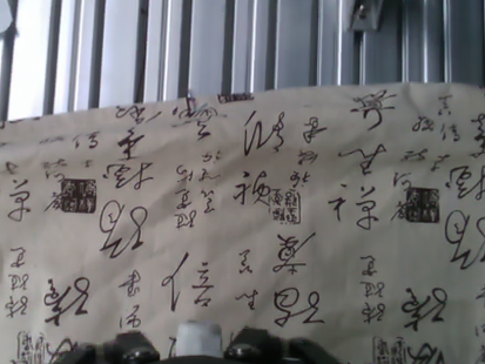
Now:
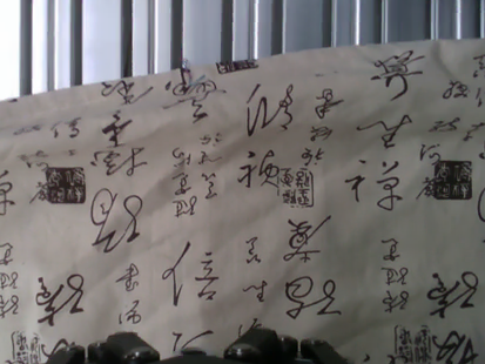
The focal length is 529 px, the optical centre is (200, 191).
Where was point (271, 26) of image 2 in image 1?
[266, 67]
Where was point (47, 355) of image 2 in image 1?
[51, 353]
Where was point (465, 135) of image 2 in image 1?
[433, 166]
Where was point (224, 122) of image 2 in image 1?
[225, 141]
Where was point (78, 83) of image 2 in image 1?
[95, 107]
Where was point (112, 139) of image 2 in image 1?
[125, 151]
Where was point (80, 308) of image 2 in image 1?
[84, 310]
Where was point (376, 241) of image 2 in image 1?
[355, 257]
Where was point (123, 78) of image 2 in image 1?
[136, 103]
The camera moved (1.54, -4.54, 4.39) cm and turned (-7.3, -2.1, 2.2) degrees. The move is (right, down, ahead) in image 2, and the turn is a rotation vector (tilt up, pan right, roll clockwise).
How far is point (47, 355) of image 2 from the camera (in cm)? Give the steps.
Same point in image 1: (51, 353)
Lens distortion: small
Without the rotation = (51, 353) rotated by (7.3, 2.1, -2.2) degrees = (81, 286)
Shift in y = 286 - 355 = -69 px
Pixels from centre = 286 - 191 = 95 px
Depth = (focal length * move down - pixels from centre * move ahead) / shift = (529 * (-4.54) - 95 * 4.39) / (-69) = (-2401.66 - 417.05) / (-69) = -2818.71 / (-69) = 40.9 cm
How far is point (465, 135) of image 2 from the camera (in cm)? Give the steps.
Same point in image 1: (433, 166)
Lens distortion: small
Without the rotation = (433, 166) rotated by (7.3, 2.1, -2.2) degrees = (458, 87)
Shift in y = 87 - 135 = -48 px
Pixels from centre = 87 - 191 = -104 px
Depth = (focal length * move down - pixels from centre * move ahead) / shift = (529 * (-4.54) - (-104) * 4.39) / (-48) = (-2401.66 - (-456.56)) / (-48) = -1945.1 / (-48) = 40.5 cm
